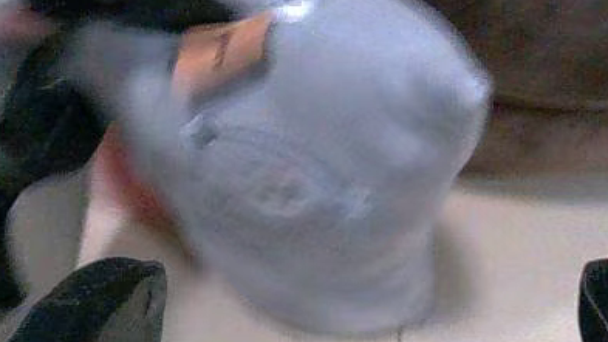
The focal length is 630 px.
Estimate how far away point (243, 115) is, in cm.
32.7
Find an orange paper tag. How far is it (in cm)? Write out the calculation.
Position in the image: (222, 53)
Opposite edges: (217, 26), (229, 80)
Size in pixels = √((229 - 217)² + (80 - 26)²) = 55 px
True size ≈ 2.7 cm
Distance from the camera = focal length × true size / size in pixels = 630 × 2.7 / 55 = 30.9 cm
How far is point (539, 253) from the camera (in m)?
0.613
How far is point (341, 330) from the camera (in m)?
0.575
